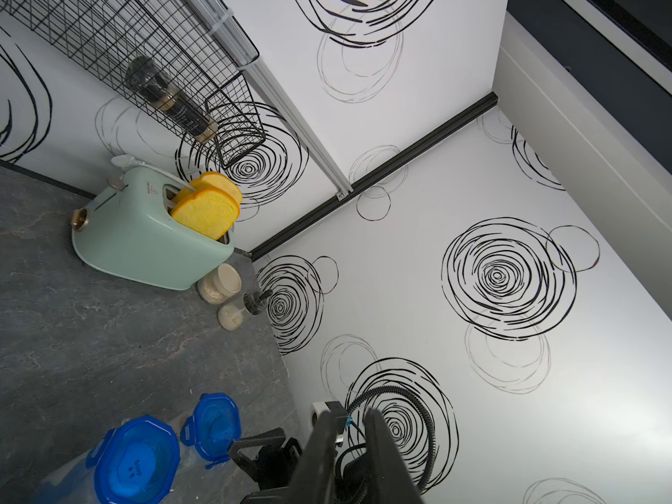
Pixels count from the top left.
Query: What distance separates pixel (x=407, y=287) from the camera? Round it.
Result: ~0.84 m
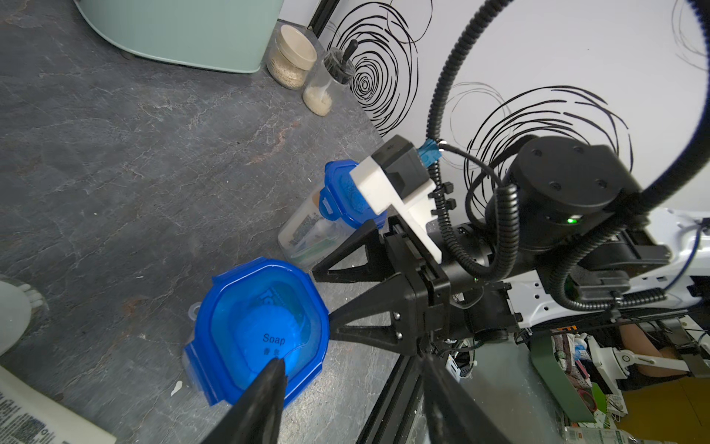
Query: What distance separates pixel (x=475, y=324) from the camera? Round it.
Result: ~0.43 m
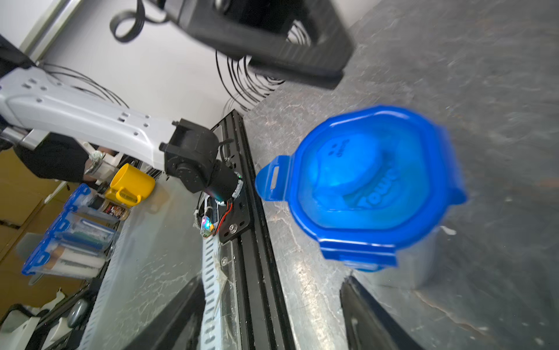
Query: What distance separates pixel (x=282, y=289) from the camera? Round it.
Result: ~0.25 m
